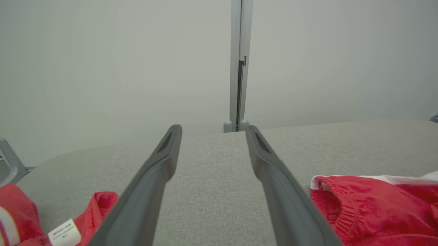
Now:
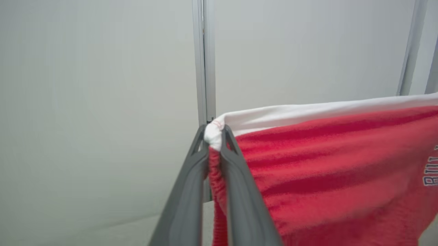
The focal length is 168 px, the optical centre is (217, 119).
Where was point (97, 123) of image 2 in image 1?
[126, 47]
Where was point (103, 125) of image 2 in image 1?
[132, 51]
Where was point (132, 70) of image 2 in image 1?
out of view
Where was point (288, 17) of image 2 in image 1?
out of view
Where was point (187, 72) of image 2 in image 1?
out of view
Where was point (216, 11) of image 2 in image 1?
out of view
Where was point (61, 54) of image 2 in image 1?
out of view
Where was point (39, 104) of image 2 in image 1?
[72, 26]
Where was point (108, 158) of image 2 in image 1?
[139, 84]
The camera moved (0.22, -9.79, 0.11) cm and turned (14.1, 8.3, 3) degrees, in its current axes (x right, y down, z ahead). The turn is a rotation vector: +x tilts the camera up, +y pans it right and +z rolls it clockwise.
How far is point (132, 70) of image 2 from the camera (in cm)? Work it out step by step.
Same point in image 1: out of view, so can't triangulate
Estimated depth: about 52.6 cm
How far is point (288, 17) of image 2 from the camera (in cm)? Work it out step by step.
Same point in image 1: out of view, so can't triangulate
Estimated depth: about 60.9 cm
